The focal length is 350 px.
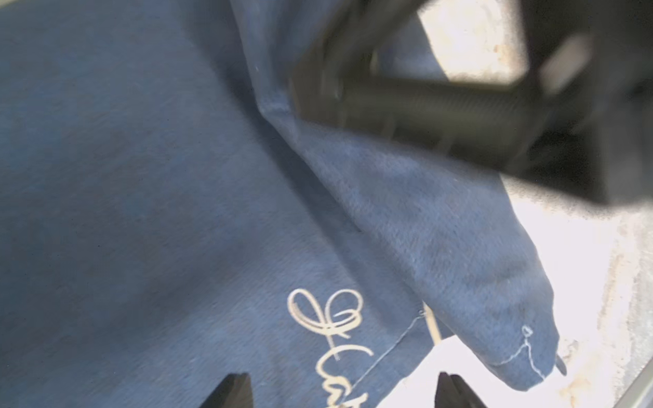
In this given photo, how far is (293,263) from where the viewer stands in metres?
0.173

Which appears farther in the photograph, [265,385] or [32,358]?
[265,385]

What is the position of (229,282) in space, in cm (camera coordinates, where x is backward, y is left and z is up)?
(-16.4, 4.3, -3.3)

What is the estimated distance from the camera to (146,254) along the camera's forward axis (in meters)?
0.154

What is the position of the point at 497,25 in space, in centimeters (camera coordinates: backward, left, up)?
(-21.6, -11.3, 11.0)

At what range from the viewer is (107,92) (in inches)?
5.85

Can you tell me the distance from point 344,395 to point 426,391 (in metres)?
0.050

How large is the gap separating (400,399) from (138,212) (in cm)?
15.8

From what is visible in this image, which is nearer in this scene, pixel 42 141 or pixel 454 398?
pixel 454 398

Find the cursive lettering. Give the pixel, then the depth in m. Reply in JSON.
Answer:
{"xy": [330, 347], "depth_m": 0.179}

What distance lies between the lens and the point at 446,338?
0.203m

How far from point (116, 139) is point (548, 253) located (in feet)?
0.850

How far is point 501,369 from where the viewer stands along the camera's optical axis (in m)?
0.167

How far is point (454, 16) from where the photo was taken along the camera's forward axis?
0.204 metres

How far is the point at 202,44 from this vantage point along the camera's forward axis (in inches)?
6.27

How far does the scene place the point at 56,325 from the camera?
14.5cm

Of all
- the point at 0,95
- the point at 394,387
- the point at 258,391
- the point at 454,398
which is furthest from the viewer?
the point at 394,387
